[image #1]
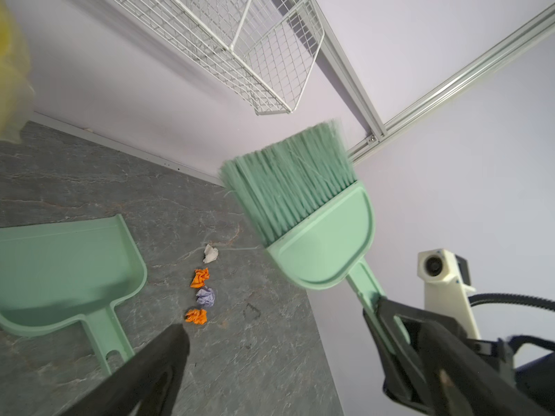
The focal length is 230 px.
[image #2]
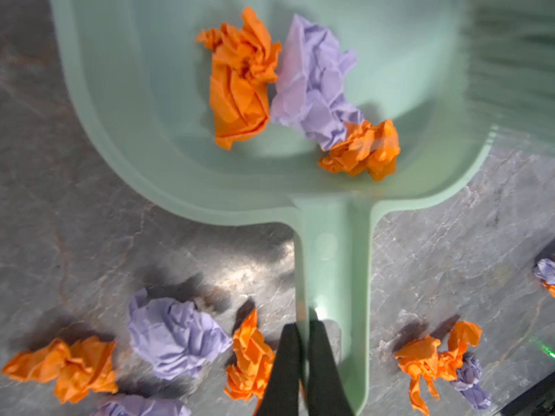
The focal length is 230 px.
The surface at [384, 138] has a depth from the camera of 9.1 cm.
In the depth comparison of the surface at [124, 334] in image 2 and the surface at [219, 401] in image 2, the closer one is the surface at [124, 334] in image 2.
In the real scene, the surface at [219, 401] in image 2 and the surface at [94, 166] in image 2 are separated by 13.7 cm, point to point.
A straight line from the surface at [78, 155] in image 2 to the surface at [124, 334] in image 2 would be 7.8 cm long.
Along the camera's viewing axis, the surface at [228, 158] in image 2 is 9.8 cm out.
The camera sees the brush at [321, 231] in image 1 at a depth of 17.8 cm.
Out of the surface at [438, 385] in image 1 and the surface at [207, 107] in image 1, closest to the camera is the surface at [438, 385] in image 1.
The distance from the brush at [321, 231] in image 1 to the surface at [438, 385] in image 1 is 11.0 cm.
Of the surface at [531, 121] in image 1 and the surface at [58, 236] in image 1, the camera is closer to the surface at [58, 236] in image 1.
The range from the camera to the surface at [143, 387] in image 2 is 13.0 cm.
